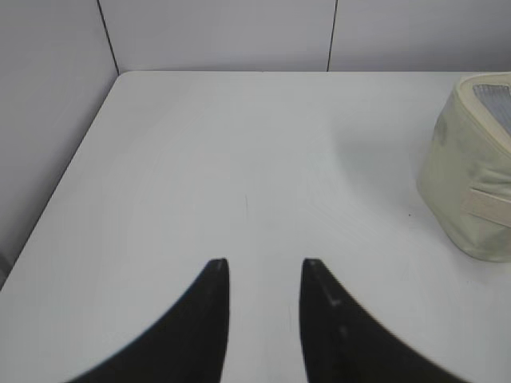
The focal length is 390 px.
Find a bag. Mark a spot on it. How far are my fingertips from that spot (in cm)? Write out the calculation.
Where the fingertips would meet: at (265, 286), depth ≈ 12.0 cm
Bag: at (473, 167), depth ≈ 37.2 cm
Ahead = object depth - fingertip depth = 37.2 - 12.0 = 25.2 cm
Right of the fingertips ≈ 20.0 cm
Down from the fingertips ≈ -4.4 cm
Straight-line distance = √(ahead² + right² + down²) = √(25.2² + 20.0² + (-4.4)²) = 32.5 cm
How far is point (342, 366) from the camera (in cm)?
6.9
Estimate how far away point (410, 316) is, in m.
0.38
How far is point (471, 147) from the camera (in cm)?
36.9
